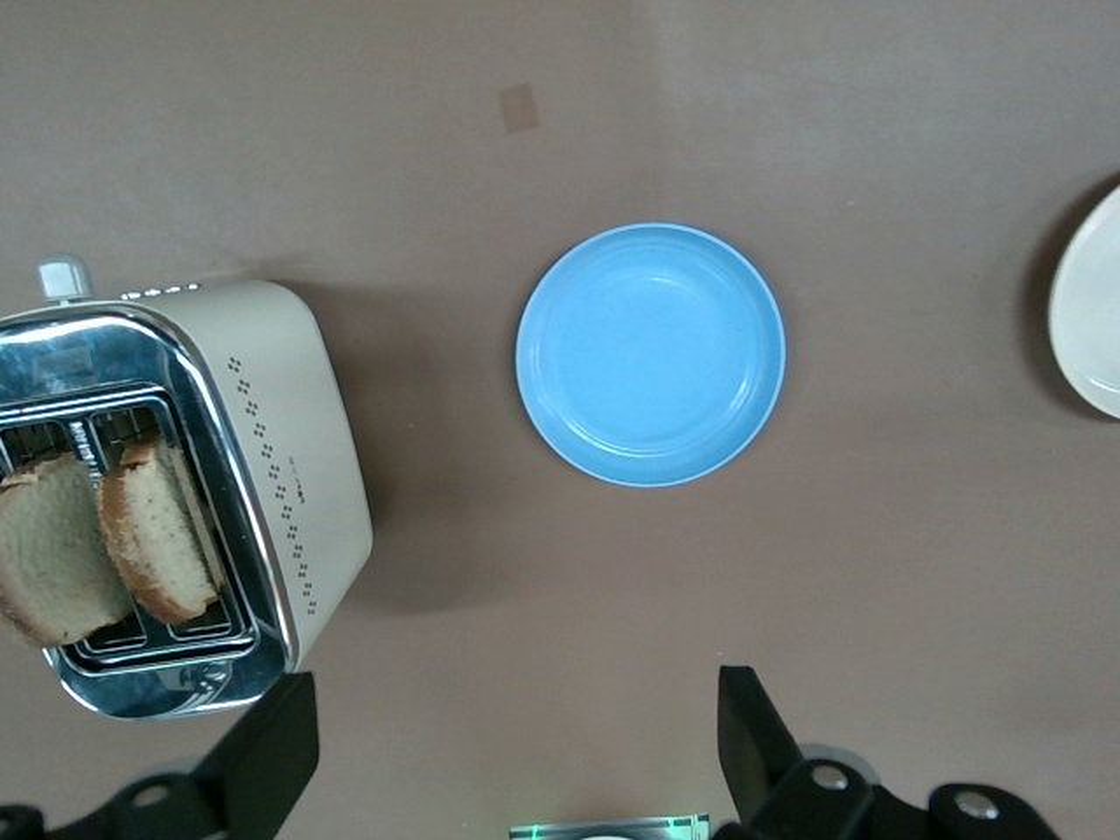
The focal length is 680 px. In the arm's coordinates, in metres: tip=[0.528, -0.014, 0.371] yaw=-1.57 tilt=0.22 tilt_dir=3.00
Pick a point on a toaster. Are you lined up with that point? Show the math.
Toaster: pixel (289, 473)
Going straight down, the gripper lands at: (566, 364)
Offset right in the picture ≈ -0.168 m
Offset up in the picture ≈ -0.041 m
Picture right, in the arm's axes = (cos(yaw), sin(yaw)) = (cos(-1.57), sin(-1.57)) = (0.001, -1.000)
Picture up, in the arm's axes = (-sin(yaw), cos(yaw)) = (1.000, 0.001)
Move = offset right × picture right + offset up × picture up = -0.168 × (0.001, -1.000) + (-0.041) × (1.000, 0.001) = (-0.041, 0.168) m
Target = tip + move = (0.528, -0.014) + (-0.041, 0.168) = (0.487, 0.154) m
Length of the move = √((-0.041)² + 0.168²) = 0.173 m
Lined up (within 0.02 m)? 0.173 ≥ 0.02, so no
